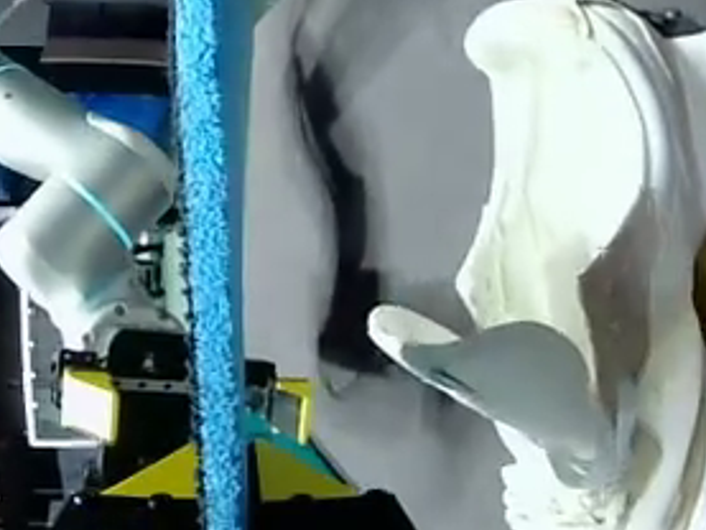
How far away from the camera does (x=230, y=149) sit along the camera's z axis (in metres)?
0.061

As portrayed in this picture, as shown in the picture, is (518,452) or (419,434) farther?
(419,434)

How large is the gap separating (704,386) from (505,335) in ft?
0.412

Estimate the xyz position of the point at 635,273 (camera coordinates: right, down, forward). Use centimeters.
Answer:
(9.3, 0.3, 15.8)

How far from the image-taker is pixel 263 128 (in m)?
0.828

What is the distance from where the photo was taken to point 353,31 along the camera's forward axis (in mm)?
541

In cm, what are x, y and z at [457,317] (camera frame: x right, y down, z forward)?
(7.9, 3.9, 40.1)

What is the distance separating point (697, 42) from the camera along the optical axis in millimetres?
193

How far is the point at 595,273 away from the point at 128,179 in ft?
1.285

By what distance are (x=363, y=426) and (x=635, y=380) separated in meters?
0.397

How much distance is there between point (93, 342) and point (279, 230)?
41.8 centimetres

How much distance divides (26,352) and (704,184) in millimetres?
6825

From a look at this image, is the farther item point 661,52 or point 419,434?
point 419,434

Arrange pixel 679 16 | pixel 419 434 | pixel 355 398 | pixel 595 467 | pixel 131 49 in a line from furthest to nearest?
pixel 131 49 → pixel 355 398 → pixel 419 434 → pixel 679 16 → pixel 595 467

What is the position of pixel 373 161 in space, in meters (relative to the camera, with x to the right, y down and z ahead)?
(0.021, -0.099, 0.516)

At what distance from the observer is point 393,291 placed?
486mm

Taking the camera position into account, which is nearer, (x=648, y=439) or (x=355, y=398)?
(x=648, y=439)

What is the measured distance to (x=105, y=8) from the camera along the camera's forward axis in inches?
201.09

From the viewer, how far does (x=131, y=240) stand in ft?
1.438

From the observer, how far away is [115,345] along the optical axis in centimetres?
29.3

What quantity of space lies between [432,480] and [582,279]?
1.033 ft

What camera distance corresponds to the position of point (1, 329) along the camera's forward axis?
5.424 meters

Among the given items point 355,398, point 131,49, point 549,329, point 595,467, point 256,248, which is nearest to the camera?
point 549,329
